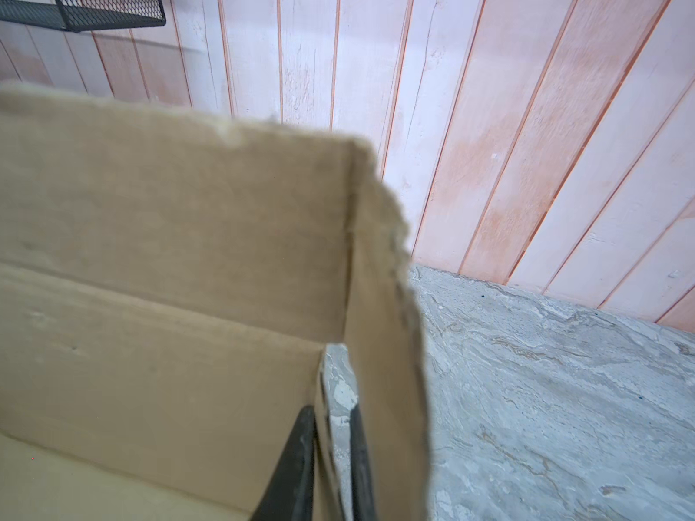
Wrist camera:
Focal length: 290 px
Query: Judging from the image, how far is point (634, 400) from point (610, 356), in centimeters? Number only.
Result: 4.7
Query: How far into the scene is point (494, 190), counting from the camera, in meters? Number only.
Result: 0.369
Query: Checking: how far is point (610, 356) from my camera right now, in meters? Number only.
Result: 0.365
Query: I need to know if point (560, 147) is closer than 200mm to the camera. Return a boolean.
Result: false
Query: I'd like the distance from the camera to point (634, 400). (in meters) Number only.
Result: 0.331
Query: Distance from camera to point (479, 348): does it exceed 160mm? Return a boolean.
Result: true
